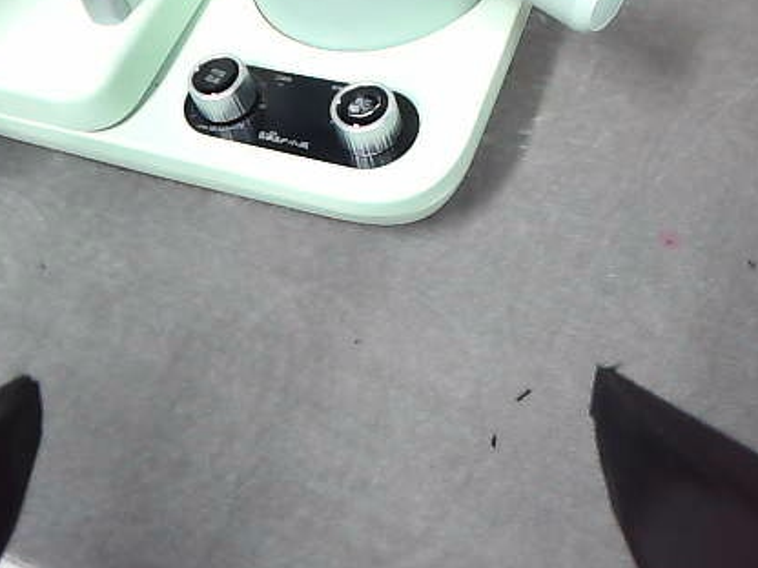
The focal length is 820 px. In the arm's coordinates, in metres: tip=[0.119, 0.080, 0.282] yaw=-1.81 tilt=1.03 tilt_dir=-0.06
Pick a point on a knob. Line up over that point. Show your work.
Knob: pixel (223, 91)
Going straight down, the gripper lands: below the image
Error right in the image ≈ -0.101 m
Error up in the image ≈ 0.251 m
Image right, in the arm's axes = (cos(yaw), sin(yaw)) = (cos(-1.81), sin(-1.81)) = (-0.237, -0.972)
Image up, in the arm's axes = (-sin(yaw), cos(yaw)) = (0.972, -0.237)
Move = error right * image right + error up * image up = -0.101 * (-0.237, -0.972) + 0.251 * (0.972, -0.237) = (0.268, 0.039) m
New position = tip + move = (0.119, 0.080) + (0.268, 0.039) = (0.387, 0.119) m
Length of the move = sqrt(0.268^2 + 0.039^2) = 0.271 m
Lined up before the move (within 0.02 m)? 0.271 >= 0.02, so no
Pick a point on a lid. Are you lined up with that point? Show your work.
Lid: pixel (0, 37)
Going straight down, the gripper lands: below the image
Error right in the image ≈ -0.231 m
Error up in the image ≈ 0.305 m
Image right, in the arm's axes = (cos(yaw), sin(yaw)) = (cos(-1.81), sin(-1.81)) = (-0.237, -0.972)
Image up, in the arm's axes = (-sin(yaw), cos(yaw)) = (0.972, -0.237)
Move = error right * image right + error up * image up = -0.231 * (-0.237, -0.972) + 0.305 * (0.972, -0.237) = (0.351, 0.152) m
New position = tip + move = (0.119, 0.080) + (0.351, 0.152) = (0.470, 0.232) m
Length of the move = sqrt(0.351^2 + 0.152^2) = 0.382 m
Lined up (within 0.02 m)? 0.382 >= 0.02, so no
